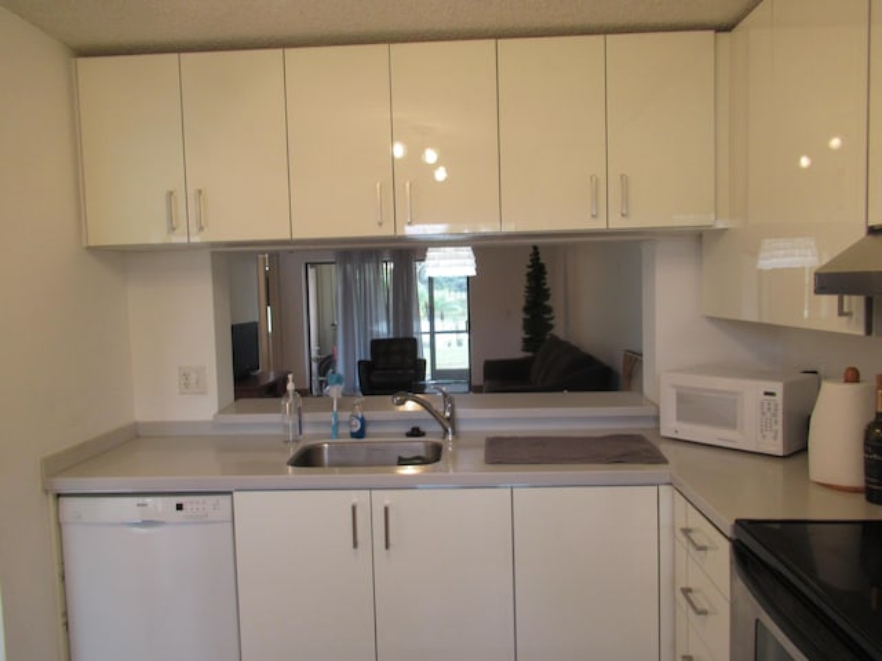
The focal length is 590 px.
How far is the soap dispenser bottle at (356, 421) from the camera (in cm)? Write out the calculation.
Edge pixels: (357, 398), (357, 439)
True span ≈ 14.9 cm
Apparent span = 439 - 398 = 41 px
Distance = focal length * true span / apparent span = 590 * 14.9 / 41 = 214.4 cm
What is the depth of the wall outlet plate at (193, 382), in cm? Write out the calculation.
Edge pixels: (177, 380), (206, 380)
True span ≈ 11.5 cm
Apparent span = 206 - 177 = 29 px
Distance = focal length * true span / apparent span = 590 * 11.5 / 29 = 234.0 cm
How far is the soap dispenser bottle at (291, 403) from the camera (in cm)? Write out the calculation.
Edge pixels: (291, 373), (293, 442)
True span ≈ 26.1 cm
Apparent span = sqrt((293 - 291)^2 + (442 - 373)^2) = 69 px
Distance = focal length * true span / apparent span = 590 * 26.1 / 69 = 223.2 cm
